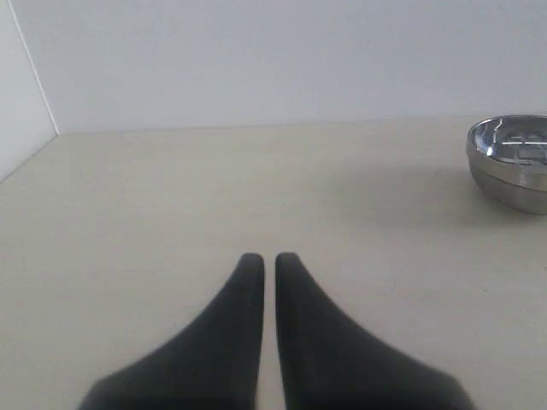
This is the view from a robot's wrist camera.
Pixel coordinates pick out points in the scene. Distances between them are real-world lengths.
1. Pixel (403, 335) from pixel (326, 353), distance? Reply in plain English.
A string stretched from pixel (403, 335) to pixel (326, 353) would measure 28.8 cm.
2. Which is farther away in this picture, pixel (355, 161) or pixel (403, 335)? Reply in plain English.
Of the two, pixel (355, 161) and pixel (403, 335), the farther is pixel (355, 161).
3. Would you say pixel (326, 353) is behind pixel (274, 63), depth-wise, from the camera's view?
no
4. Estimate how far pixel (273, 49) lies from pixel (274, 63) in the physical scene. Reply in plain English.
The distance of pixel (274, 63) from pixel (273, 49) is about 2.1 cm.
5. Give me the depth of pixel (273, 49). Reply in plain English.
From where the picture was taken, pixel (273, 49) is about 63.8 cm away.
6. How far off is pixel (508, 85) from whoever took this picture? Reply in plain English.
The distance between the lens and pixel (508, 85) is 63.8 cm.
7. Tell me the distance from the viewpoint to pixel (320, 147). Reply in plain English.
In camera coordinates, pixel (320, 147) has a depth of 62.3 cm.
